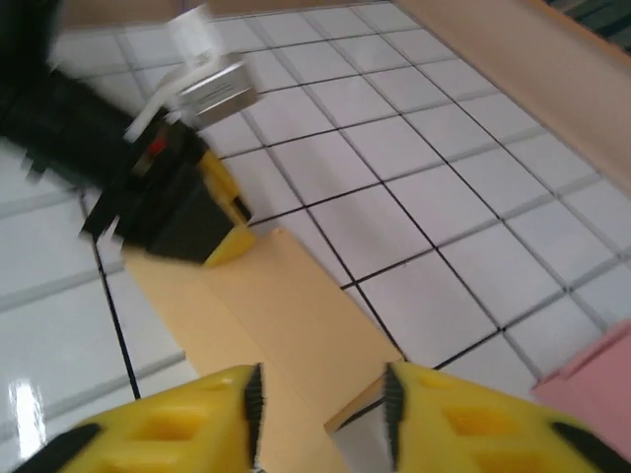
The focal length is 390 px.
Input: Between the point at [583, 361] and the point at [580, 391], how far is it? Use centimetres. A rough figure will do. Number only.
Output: 3
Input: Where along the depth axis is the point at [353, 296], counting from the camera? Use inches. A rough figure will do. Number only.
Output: 14
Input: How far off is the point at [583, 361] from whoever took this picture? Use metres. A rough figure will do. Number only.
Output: 0.30
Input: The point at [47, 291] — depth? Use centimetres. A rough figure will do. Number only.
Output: 32
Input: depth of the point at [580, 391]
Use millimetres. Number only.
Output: 288
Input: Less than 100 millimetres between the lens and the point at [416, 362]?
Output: No.
